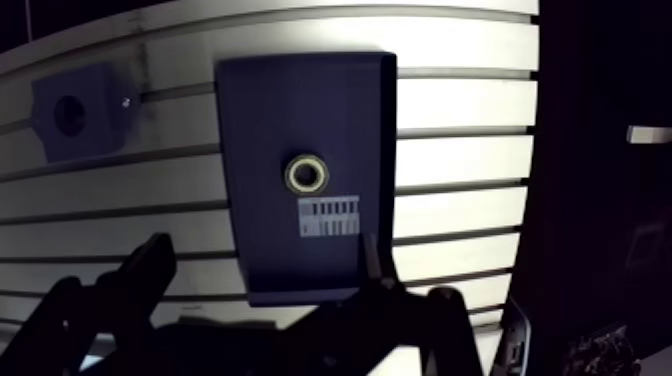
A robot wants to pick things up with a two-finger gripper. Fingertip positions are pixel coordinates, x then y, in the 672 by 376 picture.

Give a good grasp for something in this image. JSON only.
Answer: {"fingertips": [[272, 168], [340, 176]]}

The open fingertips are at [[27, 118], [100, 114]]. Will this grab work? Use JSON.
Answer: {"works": false, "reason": "finger_hits_object"}

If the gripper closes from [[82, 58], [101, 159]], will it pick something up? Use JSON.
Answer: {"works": true}

